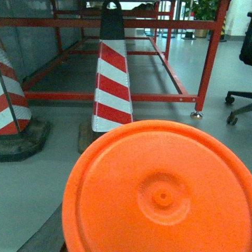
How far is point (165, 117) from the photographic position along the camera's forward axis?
1.381 meters

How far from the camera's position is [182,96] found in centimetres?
132.7

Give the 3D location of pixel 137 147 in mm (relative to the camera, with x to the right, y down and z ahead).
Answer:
(4, 7, 69)

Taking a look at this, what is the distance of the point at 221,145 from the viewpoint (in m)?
0.066

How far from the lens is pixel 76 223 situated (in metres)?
0.064

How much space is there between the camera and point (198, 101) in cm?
133.5

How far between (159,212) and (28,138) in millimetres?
1071

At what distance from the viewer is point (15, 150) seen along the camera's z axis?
0.951 m

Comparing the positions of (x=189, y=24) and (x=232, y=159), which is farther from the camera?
(x=189, y=24)

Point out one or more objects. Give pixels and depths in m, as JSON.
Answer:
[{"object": "orange disc", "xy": [165, 192], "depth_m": 0.068}]

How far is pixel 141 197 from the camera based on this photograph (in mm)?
69

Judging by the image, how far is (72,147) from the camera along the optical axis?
1.082 meters

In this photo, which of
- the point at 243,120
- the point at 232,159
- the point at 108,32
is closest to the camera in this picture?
the point at 232,159

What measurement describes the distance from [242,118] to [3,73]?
55.44 inches

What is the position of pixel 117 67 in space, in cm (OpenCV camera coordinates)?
(-3.7, -25.3, 92.6)

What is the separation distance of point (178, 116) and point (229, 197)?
54.58 inches

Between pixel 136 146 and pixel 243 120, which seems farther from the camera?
pixel 243 120

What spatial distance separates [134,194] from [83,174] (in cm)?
1.8
